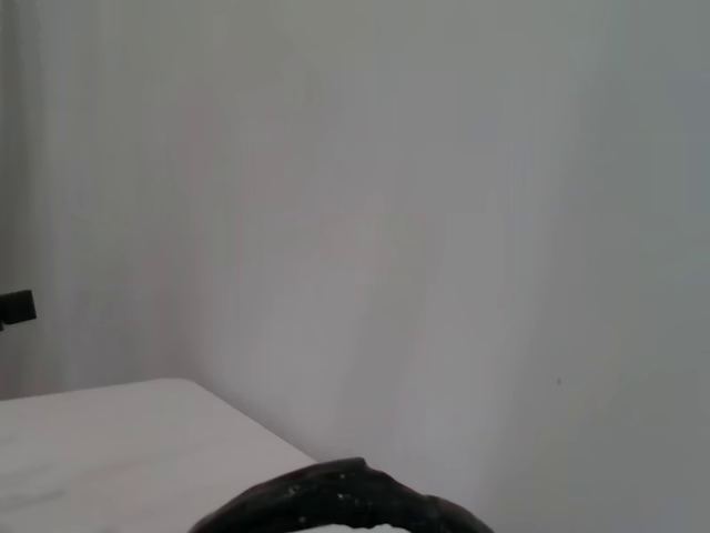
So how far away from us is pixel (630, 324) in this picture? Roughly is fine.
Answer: ~403 millimeters.
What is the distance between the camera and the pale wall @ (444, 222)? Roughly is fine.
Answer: ~499 millimeters.
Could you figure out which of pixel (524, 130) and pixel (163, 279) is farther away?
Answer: Pixel (163, 279).
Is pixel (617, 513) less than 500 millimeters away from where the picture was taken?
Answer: Yes.
